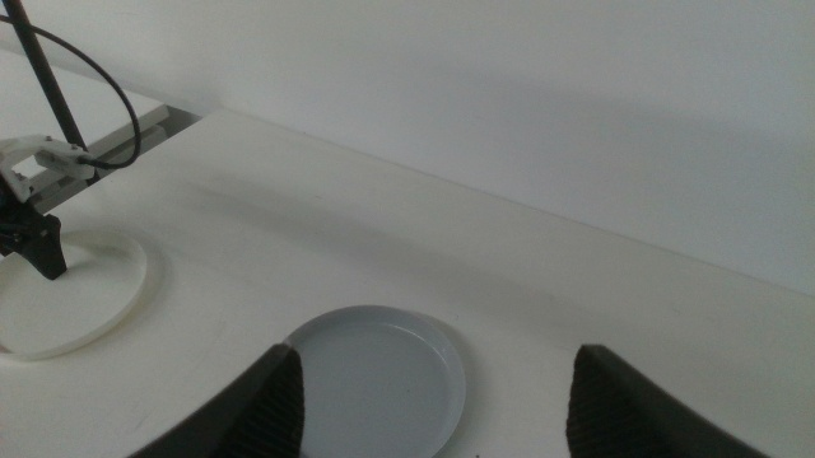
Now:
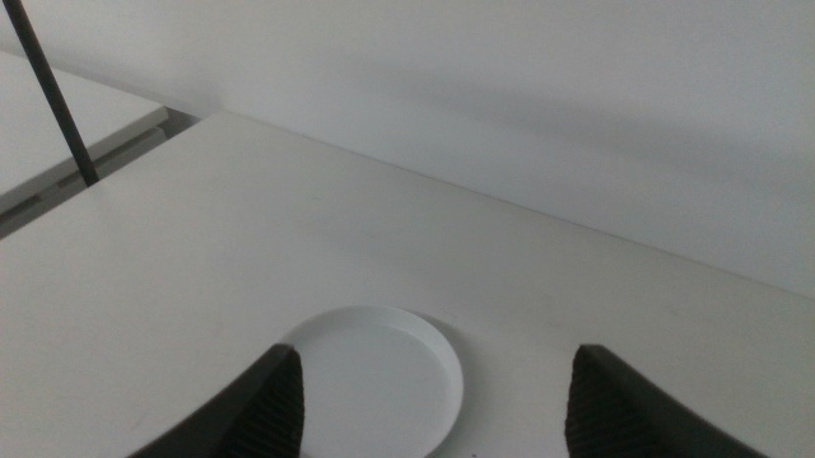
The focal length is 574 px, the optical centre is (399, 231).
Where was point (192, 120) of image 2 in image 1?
[193, 118]
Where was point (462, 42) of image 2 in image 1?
[464, 40]
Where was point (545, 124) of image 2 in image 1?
[548, 122]
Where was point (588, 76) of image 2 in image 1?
[591, 74]
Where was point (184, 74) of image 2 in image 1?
[184, 72]
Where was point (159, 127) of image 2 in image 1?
[160, 126]
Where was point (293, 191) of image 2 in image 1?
[294, 190]
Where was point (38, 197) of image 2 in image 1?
[39, 196]
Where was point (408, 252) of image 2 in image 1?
[409, 251]
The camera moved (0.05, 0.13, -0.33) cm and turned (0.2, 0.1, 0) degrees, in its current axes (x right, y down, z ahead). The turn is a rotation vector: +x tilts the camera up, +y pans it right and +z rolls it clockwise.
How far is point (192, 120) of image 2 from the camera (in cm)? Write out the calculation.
Match in image 1: (193, 118)
Lens distortion: small
Corrected for the turn = (193, 118) rotated by (-0.2, -0.1, 0) degrees = (192, 120)
Parallax in x = 192 - 192 = 0 px, too small to triangulate
Estimated depth ≈ 100.6 cm
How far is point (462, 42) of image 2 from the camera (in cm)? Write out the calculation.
Match in image 1: (464, 40)
Lens distortion: small
Corrected for the turn = (464, 40) rotated by (-0.2, -0.1, 0) degrees = (463, 42)
Parallax in x = 463 - 462 = 1 px, too small to triangulate
Estimated depth ≈ 64.2 cm
